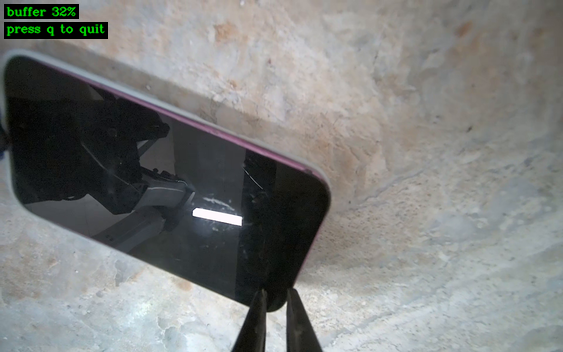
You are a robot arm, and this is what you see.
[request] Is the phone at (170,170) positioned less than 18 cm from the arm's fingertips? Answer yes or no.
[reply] Yes.
